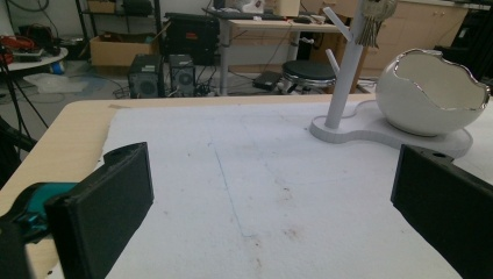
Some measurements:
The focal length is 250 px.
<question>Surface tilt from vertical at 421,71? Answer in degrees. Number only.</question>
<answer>14</answer>
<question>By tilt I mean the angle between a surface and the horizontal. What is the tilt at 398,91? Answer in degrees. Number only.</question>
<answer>84</answer>
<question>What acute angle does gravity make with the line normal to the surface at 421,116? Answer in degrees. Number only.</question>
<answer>70</answer>
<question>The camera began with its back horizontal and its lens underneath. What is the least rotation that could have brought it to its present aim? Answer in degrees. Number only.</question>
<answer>59</answer>
